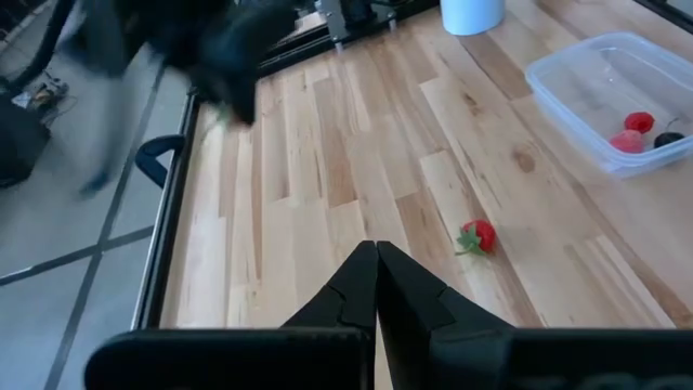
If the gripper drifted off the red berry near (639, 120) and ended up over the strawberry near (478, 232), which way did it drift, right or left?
left
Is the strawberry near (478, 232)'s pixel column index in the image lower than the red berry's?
yes
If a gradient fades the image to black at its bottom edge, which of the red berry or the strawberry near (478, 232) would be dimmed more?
the strawberry
